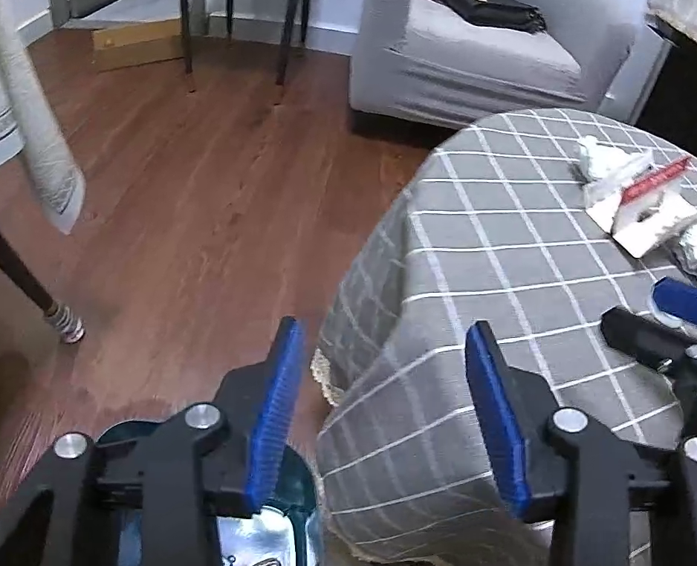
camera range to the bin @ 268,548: 561 millimetres.
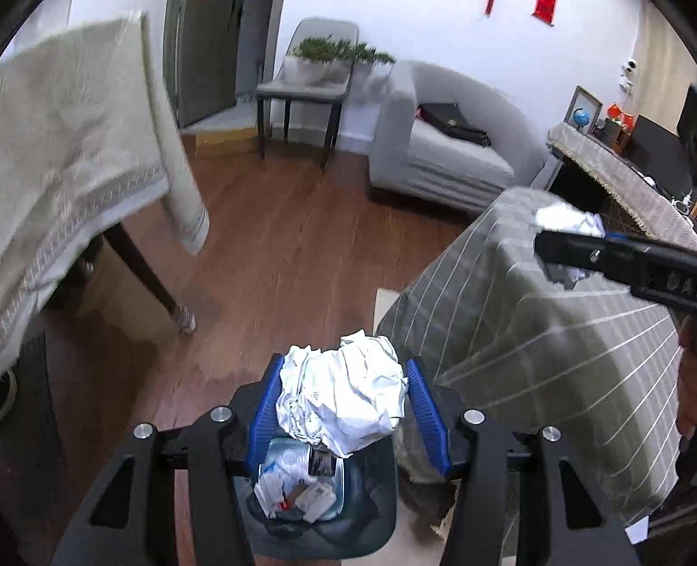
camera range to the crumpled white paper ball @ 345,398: 94 millimetres.
